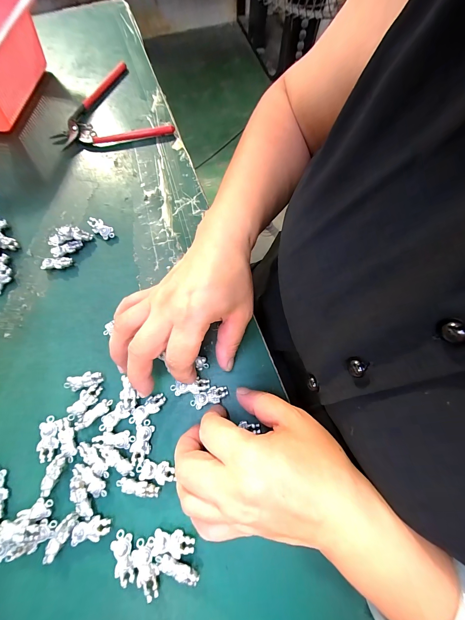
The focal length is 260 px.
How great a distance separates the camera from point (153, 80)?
0.358 metres

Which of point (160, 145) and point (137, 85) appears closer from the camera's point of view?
point (160, 145)

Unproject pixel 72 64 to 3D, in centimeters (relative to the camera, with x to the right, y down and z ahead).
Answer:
(-23.0, -35.3, 37.1)

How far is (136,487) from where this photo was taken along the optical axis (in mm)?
198

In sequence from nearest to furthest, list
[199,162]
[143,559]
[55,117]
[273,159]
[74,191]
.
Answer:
[143,559] → [273,159] → [74,191] → [55,117] → [199,162]

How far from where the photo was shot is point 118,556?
185 millimetres

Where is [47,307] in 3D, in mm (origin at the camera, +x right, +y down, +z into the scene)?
(-183, -2, 255)

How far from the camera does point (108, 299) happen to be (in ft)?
0.849

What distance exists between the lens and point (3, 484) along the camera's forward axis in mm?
204

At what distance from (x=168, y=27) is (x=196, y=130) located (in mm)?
807

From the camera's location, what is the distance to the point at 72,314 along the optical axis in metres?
0.254

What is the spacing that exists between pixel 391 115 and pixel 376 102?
1.3cm

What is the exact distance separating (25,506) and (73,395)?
0.083 metres

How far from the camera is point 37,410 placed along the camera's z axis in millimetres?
224

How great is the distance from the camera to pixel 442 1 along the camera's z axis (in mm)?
112

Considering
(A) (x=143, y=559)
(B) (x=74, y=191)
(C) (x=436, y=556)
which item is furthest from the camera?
(B) (x=74, y=191)

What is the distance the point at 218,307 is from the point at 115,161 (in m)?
0.257

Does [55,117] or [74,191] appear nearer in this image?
[74,191]

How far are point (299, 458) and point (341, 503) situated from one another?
31 mm

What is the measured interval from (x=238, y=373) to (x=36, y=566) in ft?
0.669

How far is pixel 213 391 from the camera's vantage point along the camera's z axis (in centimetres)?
22.3

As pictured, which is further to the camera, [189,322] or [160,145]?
[160,145]

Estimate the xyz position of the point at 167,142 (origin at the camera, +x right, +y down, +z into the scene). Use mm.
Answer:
(-82, -213, 327)
